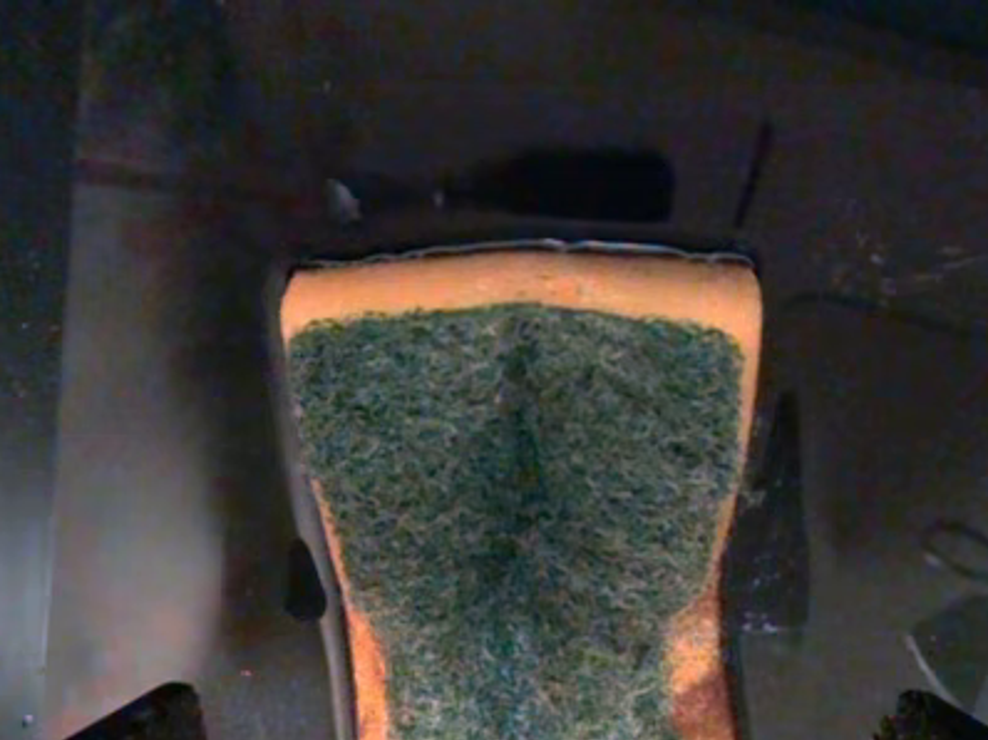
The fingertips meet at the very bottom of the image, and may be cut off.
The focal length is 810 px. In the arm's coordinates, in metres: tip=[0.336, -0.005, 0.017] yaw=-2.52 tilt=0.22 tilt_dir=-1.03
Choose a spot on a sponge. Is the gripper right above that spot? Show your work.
Sponge: at (520, 597)
Spot straight below the gripper: (537, 734)
Error right in the picture ≈ -0.002 m
Error up in the picture ≈ 0.018 m
Picture right, in the arm's axes = (cos(yaw), sin(yaw)) = (cos(-2.52), sin(-2.52)) = (-0.813, -0.582)
Picture up, in the arm's axes = (-sin(yaw), cos(yaw)) = (0.582, -0.813)
Move = error right × picture right + error up × picture up = -0.002 × (-0.813, -0.582) + 0.018 × (0.582, -0.813) = (0.012, -0.013) m
New position = tip + move = (0.336, -0.005) + (0.012, -0.013) = (0.348, -0.018) m
Length of the move = √(0.012² + (-0.013)²) = 0.018 m
Lined up (within 0.02 m)? 0.018 < 0.02, so yes
